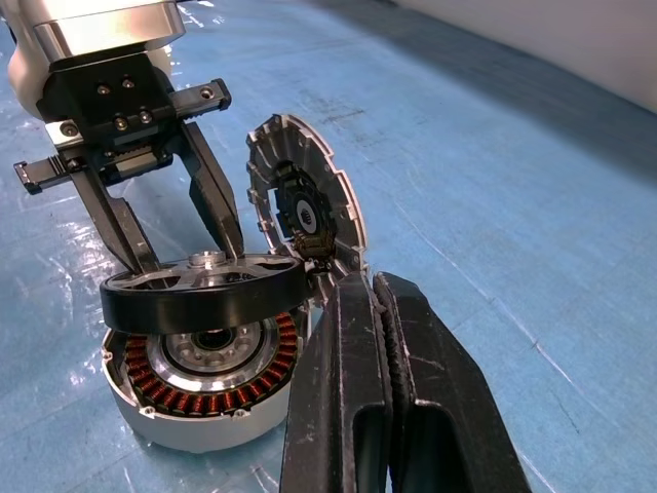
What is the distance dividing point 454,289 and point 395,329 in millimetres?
209

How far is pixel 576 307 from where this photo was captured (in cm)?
26.9

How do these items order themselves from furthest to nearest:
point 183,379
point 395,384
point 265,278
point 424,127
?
1. point 424,127
2. point 183,379
3. point 265,278
4. point 395,384

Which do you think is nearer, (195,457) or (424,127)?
(195,457)

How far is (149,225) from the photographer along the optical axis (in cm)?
28.0

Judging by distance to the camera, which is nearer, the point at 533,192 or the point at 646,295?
the point at 646,295

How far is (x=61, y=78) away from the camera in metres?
0.15

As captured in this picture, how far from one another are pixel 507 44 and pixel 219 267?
2.175 ft

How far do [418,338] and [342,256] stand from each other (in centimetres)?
7.6

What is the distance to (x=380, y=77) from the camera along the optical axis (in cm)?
51.0

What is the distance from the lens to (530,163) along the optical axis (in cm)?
39.6

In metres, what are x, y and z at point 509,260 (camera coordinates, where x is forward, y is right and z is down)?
(0.295, 0.137, 0.009)

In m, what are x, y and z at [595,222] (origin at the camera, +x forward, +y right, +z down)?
(0.340, 0.232, -0.021)

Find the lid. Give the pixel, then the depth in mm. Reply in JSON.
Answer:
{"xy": [299, 205], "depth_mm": 160}

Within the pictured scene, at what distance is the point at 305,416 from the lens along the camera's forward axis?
0.06 meters

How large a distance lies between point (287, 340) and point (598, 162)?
1.321 feet

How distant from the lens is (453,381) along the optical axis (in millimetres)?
64

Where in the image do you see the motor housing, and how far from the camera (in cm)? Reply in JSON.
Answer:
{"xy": [205, 396], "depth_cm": 16.2}

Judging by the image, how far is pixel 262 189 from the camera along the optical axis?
178 mm
